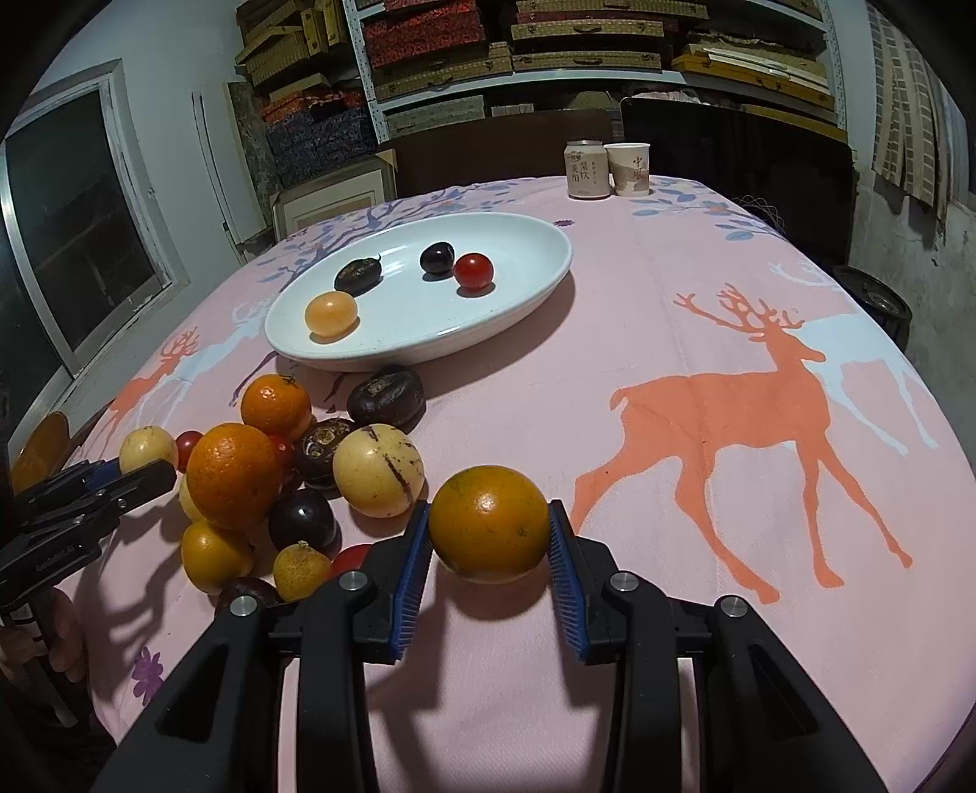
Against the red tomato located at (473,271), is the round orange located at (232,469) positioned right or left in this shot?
left
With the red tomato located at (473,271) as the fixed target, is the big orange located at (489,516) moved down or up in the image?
up
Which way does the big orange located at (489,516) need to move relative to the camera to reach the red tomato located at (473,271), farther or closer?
farther
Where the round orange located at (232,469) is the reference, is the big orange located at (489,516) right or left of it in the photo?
right
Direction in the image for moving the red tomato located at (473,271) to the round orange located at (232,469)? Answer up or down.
down
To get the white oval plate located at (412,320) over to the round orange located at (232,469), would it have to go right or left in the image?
left
